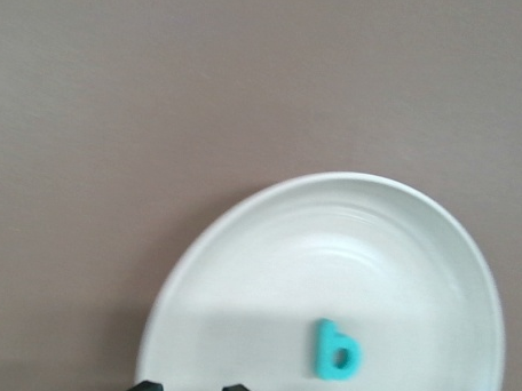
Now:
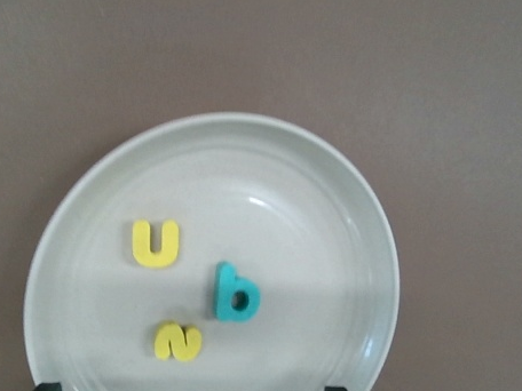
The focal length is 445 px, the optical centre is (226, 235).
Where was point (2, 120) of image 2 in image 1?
[112, 186]
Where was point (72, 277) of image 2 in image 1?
[179, 339]
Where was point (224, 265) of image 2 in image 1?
[325, 323]
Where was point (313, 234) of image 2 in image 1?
[409, 287]
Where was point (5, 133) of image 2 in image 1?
[113, 198]
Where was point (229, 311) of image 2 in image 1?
[331, 369]
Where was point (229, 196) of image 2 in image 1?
[328, 252]
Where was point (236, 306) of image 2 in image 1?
[338, 364]
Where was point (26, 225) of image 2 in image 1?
[132, 288]
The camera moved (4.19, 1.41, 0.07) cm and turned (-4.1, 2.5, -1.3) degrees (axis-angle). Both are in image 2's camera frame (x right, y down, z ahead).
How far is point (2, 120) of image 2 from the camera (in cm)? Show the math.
Match in image 1: (112, 186)
Lens distortion: small
With the camera's turn undone = (112, 186) rotated by (4.1, -2.5, 1.3) degrees = (91, 150)
Shift in x = 91 − 2 = 89 px
Pixels from centre = 91 − 226 = -135 px
Depth = (focal length × move right − pixels from centre × move ahead) / shift = (445 × 4.19 − (-135) × 0.07) / 89 = (1864.55 − (-9.45)) / 89 = 1874 / 89 = 21.1 cm
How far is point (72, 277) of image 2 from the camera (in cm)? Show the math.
Match in image 1: (179, 339)
Lens distortion: small
With the camera's turn undone = (179, 339) rotated by (4.1, -2.5, 1.3) degrees = (158, 305)
Shift in x = 158 − 72 = 86 px
Pixels from centre = 158 − 226 = -68 px
Depth = (focal length × move right − pixels from centre × move ahead) / shift = (445 × 4.19 − (-68) × 0.07) / 86 = (1864.55 − (-4.76)) / 86 = 1869.31 / 86 = 21.7 cm
